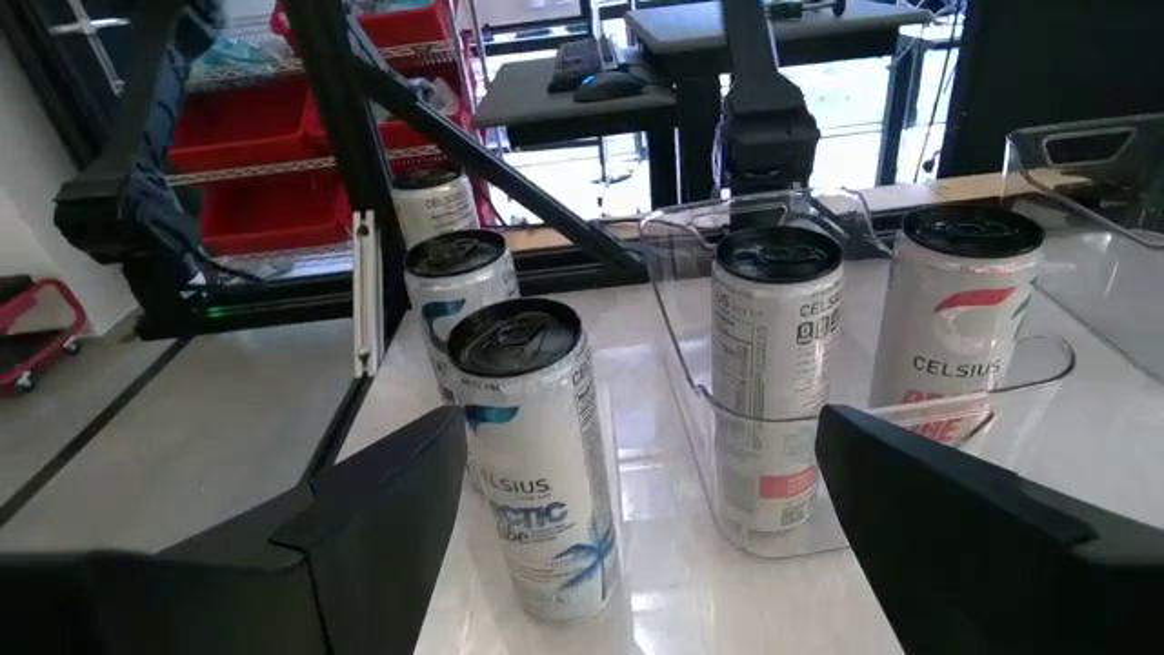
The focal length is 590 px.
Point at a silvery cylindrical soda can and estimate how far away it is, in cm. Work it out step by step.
Location: (519, 352)
Edges: (478, 469), (602, 450)
Span in the image = sqrt((602 - 478)**2 + (469 - 450)**2) = 125 px
True span ~ 5.3 cm
Distance from the camera = focal length * true span / span in the image = 590 * 5.3 / 125 = 25.0 cm
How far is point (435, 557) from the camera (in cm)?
9.2
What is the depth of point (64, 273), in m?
2.283
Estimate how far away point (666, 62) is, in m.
1.035
